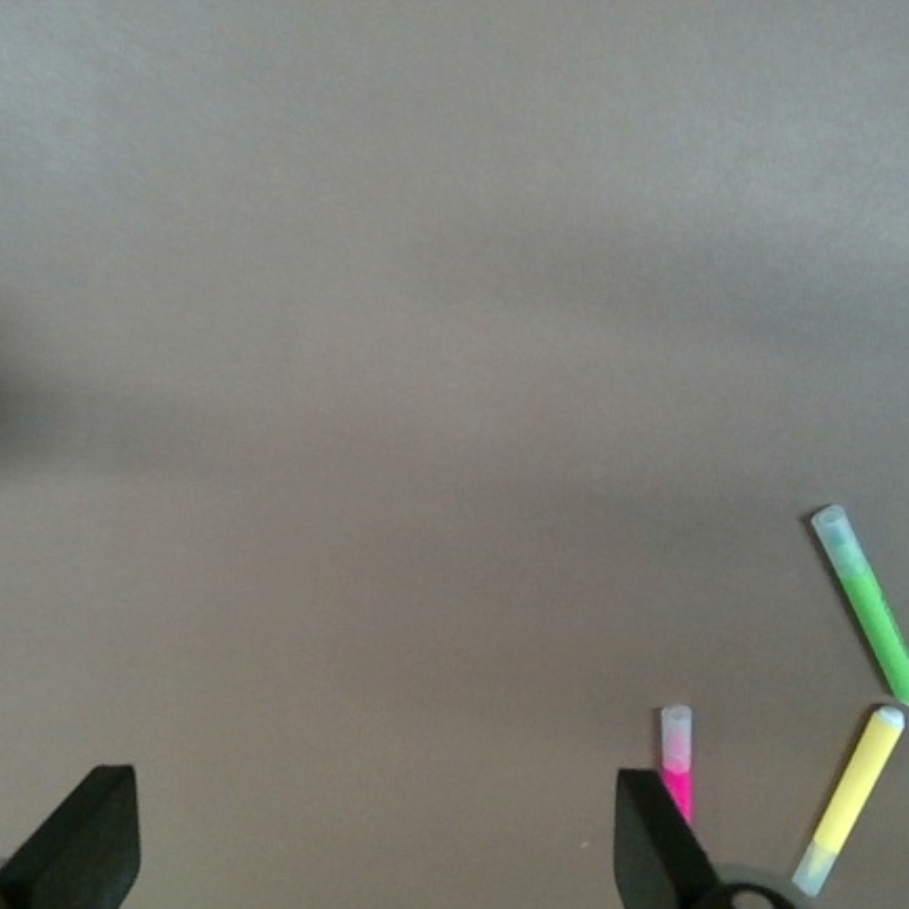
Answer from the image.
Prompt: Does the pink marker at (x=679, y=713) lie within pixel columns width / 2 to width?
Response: yes

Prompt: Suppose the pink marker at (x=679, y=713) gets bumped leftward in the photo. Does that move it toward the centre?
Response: yes

